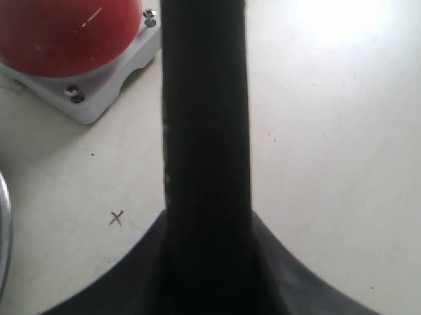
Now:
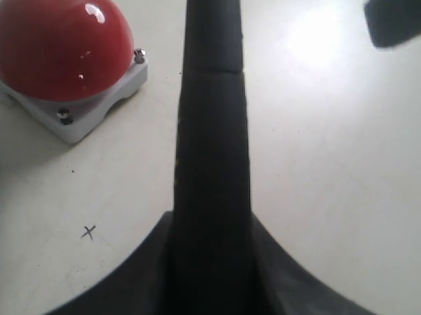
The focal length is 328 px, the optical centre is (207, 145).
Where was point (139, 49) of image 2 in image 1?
[149, 10]
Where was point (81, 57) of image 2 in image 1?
[83, 24]
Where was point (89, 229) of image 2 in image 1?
[116, 215]
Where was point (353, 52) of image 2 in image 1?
out of view
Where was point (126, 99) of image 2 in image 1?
[142, 69]
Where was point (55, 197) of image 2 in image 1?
[76, 184]
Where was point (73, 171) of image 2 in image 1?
[92, 154]
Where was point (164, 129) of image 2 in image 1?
hidden
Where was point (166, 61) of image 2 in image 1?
hidden
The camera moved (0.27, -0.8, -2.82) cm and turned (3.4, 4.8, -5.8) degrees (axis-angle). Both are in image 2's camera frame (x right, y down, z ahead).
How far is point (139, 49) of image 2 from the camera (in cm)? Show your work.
Match in image 1: (149, 10)
Lens distortion: small
Corrected for the turn = (149, 10) rotated by (-3.4, -4.8, 5.8) degrees = (135, 24)
Parallax in y = 24 - 49 = -25 px
Pixels from centre = 24 - 145 = -121 px
Depth = (focal length * move down - pixels from centre * move ahead) / parallax = (328 * (-0.8) - (-121) * (-2.82)) / (-25) = (-262.4 - 341.22) / (-25) = -603.62 / (-25) = 24.1 cm
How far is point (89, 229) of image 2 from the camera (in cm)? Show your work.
Match in image 1: (116, 215)
Lens distortion: small
Corrected for the turn = (116, 215) rotated by (-3.4, -4.8, 5.8) degrees = (76, 226)
Parallax in x = 76 - 89 = -13 px
Pixels from centre = 76 - 207 = -131 px
Depth = (focal length * move right - pixels from centre * move ahead) / parallax = (328 * 0.27 - (-131) * (-2.82)) / (-13) = (88.56 - 369.42) / (-13) = -280.86 / (-13) = 21.6 cm
